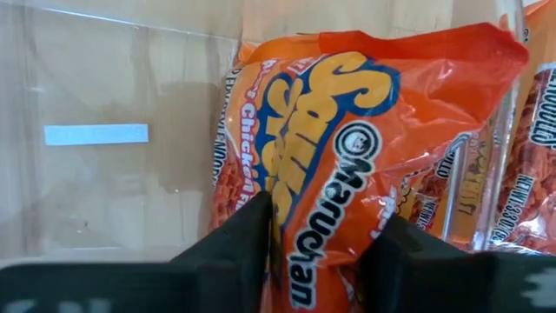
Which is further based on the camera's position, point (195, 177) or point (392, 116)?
point (195, 177)

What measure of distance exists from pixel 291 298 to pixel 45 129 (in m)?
0.13

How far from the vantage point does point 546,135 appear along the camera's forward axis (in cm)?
12.0

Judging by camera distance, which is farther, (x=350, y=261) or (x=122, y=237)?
(x=122, y=237)

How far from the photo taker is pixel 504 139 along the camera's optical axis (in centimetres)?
12.5

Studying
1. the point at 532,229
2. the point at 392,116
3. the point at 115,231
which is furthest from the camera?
the point at 115,231

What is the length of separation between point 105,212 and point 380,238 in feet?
0.43

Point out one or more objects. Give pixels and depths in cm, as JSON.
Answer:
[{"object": "orange Maruchan noodle packet", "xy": [348, 149], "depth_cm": 6.8}]

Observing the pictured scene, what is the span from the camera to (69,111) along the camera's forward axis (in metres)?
0.13

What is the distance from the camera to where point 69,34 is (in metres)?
0.13

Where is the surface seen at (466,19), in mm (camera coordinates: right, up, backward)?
(127, 91, -187)

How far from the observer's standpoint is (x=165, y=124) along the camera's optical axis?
14.3 centimetres

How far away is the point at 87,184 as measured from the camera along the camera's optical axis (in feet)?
0.45

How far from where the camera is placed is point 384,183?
0.07 meters

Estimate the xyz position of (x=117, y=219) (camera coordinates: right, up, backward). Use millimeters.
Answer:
(-80, -32, -143)

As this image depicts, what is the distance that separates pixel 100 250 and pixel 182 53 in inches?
4.26

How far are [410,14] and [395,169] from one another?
0.15 m

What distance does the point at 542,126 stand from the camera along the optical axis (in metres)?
0.12
